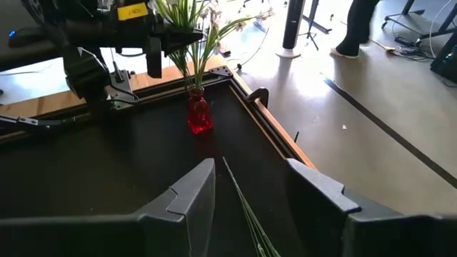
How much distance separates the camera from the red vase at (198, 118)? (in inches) 22
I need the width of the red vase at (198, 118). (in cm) 5
